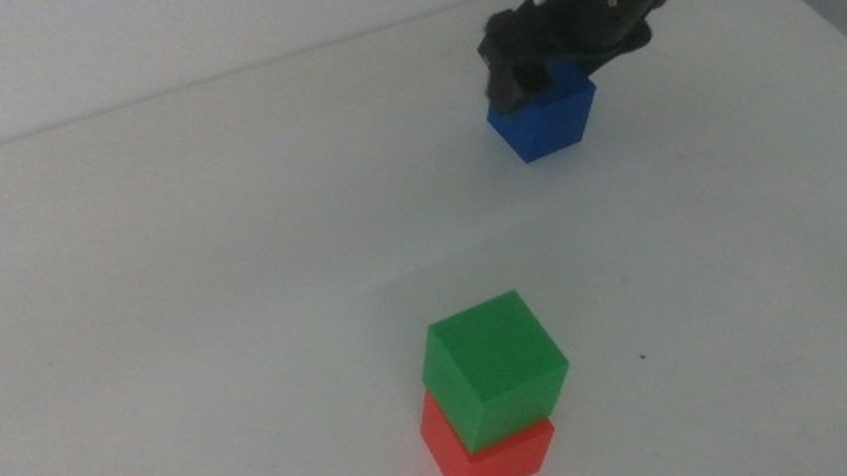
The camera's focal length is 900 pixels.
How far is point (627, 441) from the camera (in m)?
0.54
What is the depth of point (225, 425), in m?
0.52
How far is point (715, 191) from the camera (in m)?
0.66
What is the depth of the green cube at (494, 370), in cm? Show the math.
Real size: about 6.7 cm
Edges: (458, 315), (529, 423)
Apparent size = sqrt((529 - 458)^2 + (423 - 315)^2) = 129 px
Distance = focal length * real size / apparent size = 900 * 6.7 / 129 = 46.7 cm
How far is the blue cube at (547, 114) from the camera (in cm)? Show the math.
Real size: about 7.2 cm
Edges: (508, 142), (592, 84)
Apparent size = sqrt((592 - 508)^2 + (142 - 84)^2) = 102 px
Distance = focal length * real size / apparent size = 900 * 7.2 / 102 = 63.5 cm
